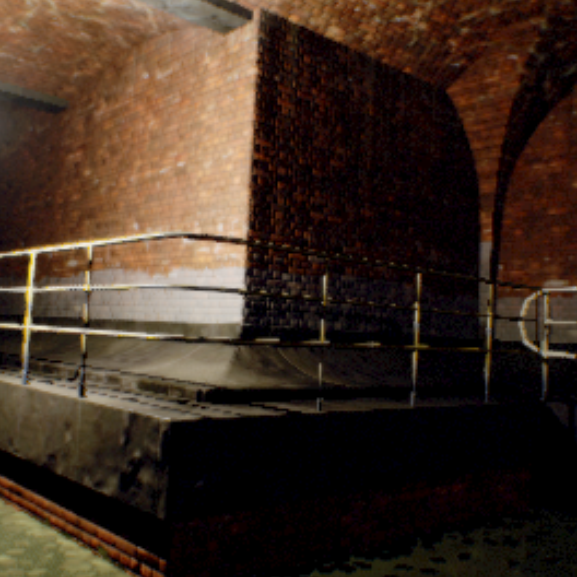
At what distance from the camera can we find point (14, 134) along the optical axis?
1399 cm

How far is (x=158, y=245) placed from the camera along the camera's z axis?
9533mm

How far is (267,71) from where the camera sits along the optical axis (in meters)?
8.38

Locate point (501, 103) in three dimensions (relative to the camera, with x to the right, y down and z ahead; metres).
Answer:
(3.17, -2.74, 10.38)

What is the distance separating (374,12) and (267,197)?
267 centimetres

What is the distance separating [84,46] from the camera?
414 inches

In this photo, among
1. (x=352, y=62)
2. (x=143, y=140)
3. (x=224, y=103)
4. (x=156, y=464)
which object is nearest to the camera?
(x=156, y=464)

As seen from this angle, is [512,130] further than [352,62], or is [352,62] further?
[512,130]

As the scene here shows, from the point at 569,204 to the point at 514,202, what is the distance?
0.91m

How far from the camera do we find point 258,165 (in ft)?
27.1

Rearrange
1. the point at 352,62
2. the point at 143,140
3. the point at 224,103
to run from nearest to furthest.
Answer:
1. the point at 224,103
2. the point at 352,62
3. the point at 143,140

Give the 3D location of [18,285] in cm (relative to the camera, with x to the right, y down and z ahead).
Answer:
(-507, -7, 1318)

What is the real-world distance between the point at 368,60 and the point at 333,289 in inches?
127

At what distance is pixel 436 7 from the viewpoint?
8.60 meters

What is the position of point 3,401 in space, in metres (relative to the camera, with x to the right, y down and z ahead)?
(-2.89, 1.14, 7.09)

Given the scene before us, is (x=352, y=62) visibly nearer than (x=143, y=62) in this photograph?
Yes

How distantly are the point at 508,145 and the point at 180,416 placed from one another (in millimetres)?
7889

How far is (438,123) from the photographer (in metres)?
10.6

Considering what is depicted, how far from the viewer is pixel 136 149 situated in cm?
1021

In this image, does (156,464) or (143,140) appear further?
(143,140)

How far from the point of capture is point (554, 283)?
10.5 meters

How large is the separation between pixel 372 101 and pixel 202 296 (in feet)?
11.8

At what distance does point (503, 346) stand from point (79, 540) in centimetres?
738
